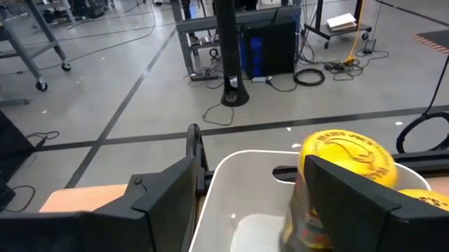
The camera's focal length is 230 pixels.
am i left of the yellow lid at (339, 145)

yes

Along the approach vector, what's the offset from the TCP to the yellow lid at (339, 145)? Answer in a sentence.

The along-axis distance from the fingertips to the yellow lid at (339, 145) works out to 1.7 cm.

